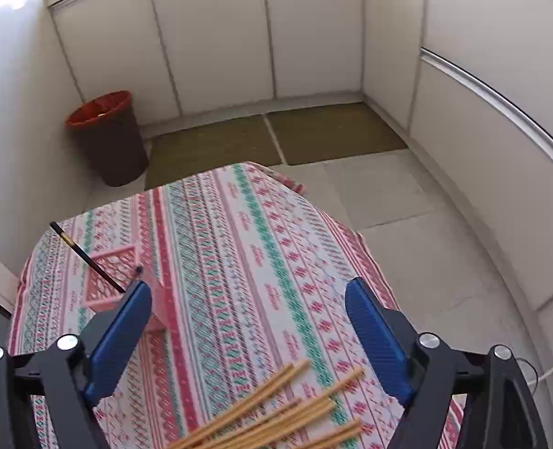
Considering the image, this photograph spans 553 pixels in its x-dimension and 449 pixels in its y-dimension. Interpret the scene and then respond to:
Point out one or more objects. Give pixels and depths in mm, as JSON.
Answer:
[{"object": "holder", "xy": [120, 278], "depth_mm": 323}, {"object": "bamboo chopsticks", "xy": [254, 431], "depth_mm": 254}]

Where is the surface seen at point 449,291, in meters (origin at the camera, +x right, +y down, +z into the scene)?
(0.446, 0.175, 0.620)

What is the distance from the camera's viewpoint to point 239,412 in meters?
0.269

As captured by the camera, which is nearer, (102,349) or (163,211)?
(102,349)

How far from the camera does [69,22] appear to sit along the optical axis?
644 millimetres

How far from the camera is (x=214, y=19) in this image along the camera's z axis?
2.693 ft

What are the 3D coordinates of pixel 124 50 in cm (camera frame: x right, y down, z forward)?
(-55.6, -65.2, 81.4)

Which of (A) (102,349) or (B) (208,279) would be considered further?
(B) (208,279)

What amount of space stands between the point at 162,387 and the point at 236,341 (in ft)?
0.368

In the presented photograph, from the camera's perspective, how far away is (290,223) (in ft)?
1.511

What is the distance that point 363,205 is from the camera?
0.827m

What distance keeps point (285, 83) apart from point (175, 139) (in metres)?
0.528

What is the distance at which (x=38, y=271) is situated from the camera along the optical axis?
402mm

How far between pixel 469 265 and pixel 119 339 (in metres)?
0.833

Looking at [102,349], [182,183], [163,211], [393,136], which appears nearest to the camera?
[102,349]

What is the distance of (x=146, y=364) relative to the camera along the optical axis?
1.013ft

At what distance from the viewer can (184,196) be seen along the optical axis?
492 mm

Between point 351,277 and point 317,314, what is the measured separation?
7.3 centimetres
